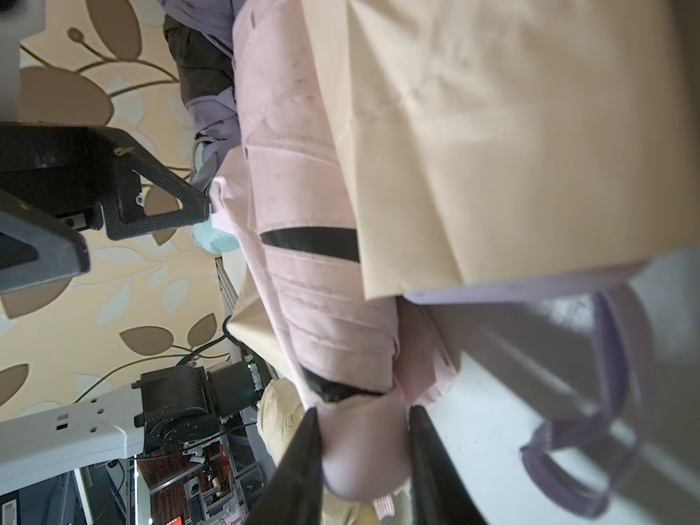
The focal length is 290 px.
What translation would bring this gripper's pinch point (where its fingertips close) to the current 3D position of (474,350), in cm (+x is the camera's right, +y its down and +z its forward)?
(3.9, -2.0, 0.7)

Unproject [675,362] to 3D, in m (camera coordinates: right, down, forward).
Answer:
(0.070, 0.020, 0.060)

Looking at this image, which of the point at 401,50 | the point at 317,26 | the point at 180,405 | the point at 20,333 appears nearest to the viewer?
the point at 401,50

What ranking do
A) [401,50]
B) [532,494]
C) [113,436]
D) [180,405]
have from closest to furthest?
[401,50] < [532,494] < [113,436] < [180,405]

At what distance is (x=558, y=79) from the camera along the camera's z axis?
0.039m

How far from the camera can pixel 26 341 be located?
0.574 metres

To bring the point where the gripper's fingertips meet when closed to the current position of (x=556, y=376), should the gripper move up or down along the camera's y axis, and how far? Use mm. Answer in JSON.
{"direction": "up", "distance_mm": 19}

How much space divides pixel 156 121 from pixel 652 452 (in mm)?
675

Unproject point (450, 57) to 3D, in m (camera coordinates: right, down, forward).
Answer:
(0.016, -0.030, 0.045)

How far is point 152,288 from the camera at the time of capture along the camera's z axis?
653mm

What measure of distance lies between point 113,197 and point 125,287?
0.509 meters

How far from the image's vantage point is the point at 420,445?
7.6cm

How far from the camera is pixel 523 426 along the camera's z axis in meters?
0.093

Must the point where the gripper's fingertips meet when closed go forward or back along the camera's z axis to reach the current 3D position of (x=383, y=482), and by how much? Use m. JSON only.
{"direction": "back", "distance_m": 0.018}

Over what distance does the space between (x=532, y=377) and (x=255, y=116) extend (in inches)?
4.71

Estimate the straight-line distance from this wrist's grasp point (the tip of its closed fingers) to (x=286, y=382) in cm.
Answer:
19.8

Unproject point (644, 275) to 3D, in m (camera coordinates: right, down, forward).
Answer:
(0.064, 0.003, 0.061)

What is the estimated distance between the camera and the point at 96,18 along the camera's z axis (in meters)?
0.440

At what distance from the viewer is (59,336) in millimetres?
599

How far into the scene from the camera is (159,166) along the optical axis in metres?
0.212

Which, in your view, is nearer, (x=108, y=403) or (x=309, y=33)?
(x=309, y=33)

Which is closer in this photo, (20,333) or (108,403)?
(108,403)

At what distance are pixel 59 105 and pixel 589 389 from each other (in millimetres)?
675

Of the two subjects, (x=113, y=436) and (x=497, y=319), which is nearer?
(x=497, y=319)

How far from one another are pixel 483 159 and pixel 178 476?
0.492 m

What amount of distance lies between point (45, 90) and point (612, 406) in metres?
0.682

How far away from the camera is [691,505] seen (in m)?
0.063
